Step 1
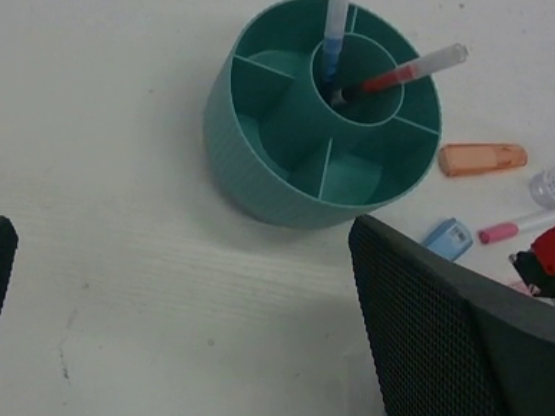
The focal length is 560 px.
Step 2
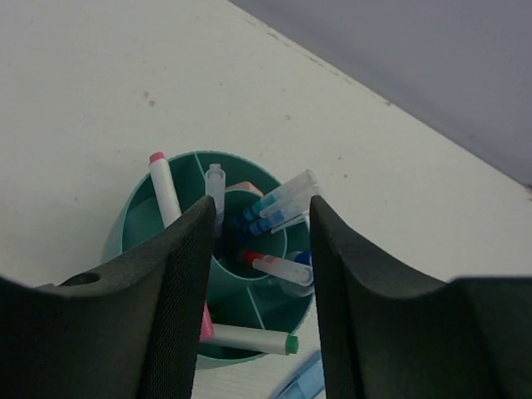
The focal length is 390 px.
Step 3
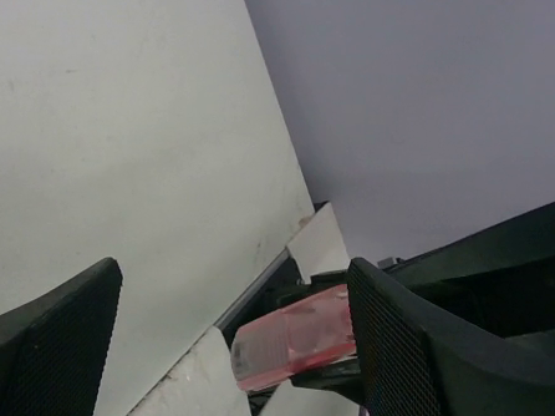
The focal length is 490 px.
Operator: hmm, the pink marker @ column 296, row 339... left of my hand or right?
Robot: right
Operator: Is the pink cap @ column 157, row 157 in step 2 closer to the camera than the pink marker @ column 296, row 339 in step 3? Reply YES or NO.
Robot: NO
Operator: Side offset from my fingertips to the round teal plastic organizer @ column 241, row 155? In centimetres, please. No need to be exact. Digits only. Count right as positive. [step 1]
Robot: 3
